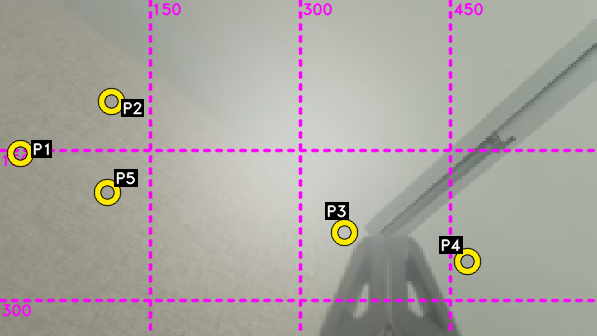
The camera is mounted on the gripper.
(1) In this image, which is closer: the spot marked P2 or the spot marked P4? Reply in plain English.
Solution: Going with the spot marked P2.
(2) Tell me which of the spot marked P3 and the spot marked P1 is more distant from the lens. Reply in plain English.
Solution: The more distant is the spot marked P3.
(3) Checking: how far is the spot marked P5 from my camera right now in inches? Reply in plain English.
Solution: It's about 10.6 inches away.
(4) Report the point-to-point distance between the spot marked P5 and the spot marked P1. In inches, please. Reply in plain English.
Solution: The distance is about 1.6 inches.
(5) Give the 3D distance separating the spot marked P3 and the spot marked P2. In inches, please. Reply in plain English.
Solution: Best guess: 7.8 inches.
